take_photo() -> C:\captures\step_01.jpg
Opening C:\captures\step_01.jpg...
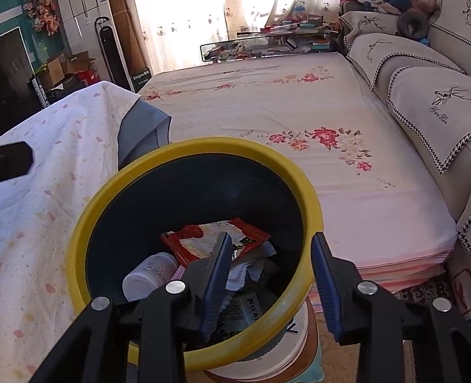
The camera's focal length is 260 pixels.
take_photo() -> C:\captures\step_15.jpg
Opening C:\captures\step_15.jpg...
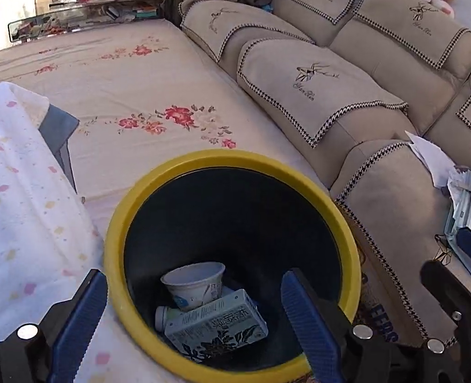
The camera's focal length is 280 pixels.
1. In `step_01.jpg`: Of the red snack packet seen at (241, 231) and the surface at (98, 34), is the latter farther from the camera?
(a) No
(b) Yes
b
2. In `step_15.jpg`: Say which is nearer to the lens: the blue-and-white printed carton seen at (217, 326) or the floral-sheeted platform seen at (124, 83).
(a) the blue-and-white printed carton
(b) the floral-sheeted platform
a
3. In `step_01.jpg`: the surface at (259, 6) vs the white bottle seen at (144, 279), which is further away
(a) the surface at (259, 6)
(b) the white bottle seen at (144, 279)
a
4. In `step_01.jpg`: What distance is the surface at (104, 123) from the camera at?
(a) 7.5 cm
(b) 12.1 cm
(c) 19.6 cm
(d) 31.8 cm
d
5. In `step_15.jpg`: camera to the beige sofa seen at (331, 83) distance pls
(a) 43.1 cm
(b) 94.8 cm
b
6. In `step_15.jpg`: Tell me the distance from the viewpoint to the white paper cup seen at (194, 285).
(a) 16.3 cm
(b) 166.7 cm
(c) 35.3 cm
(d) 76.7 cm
c
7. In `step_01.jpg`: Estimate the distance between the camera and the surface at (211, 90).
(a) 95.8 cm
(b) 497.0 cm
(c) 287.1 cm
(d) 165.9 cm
d
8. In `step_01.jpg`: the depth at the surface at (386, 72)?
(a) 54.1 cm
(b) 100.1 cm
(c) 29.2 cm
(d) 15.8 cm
b
